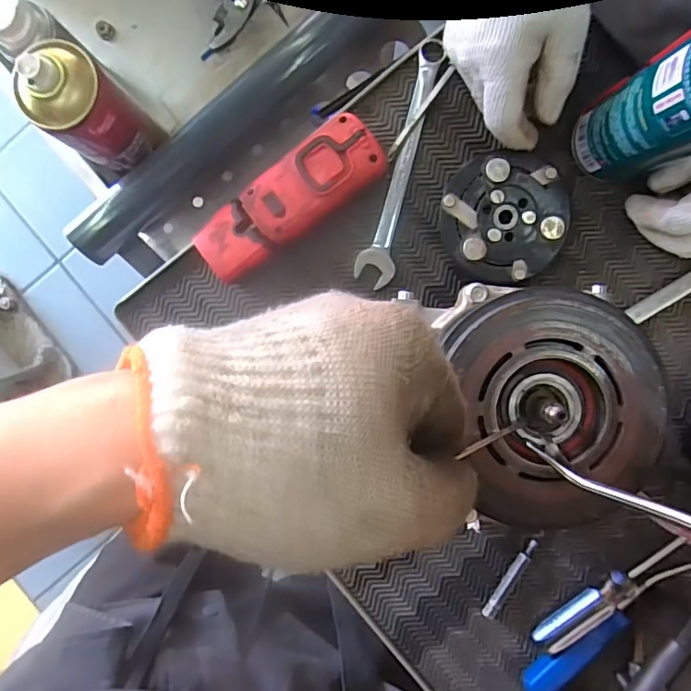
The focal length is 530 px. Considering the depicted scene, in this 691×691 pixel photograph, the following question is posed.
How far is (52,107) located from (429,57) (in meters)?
0.28

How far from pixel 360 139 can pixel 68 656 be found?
1.320ft

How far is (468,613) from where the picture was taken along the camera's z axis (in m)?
0.44

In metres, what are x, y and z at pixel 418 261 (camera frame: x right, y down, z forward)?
(0.060, -0.070, 0.437)

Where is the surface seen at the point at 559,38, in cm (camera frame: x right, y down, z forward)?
(13.6, -19.6, 33.5)

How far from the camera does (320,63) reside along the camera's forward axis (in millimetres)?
492

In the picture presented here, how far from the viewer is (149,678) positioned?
33.2 centimetres

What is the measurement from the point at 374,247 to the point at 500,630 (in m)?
0.34

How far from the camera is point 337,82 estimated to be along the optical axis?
0.52 metres

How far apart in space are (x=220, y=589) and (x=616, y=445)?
344mm

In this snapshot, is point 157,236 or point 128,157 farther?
point 157,236

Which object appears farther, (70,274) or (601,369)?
(70,274)

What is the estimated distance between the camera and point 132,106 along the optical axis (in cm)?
45.9

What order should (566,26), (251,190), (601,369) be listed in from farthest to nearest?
(251,190)
(566,26)
(601,369)

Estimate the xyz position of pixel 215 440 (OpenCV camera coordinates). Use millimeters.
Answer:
(-34, 25, 137)

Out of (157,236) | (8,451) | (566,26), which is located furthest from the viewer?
(157,236)

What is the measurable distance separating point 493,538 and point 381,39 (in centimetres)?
47.7

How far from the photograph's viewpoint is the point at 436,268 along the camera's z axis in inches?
17.27

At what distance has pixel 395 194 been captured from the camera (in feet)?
1.41

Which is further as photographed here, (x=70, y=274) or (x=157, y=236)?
(x=70, y=274)

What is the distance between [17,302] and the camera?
1.30 metres

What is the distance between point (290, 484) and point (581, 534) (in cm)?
38.6

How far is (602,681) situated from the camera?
0.43 meters
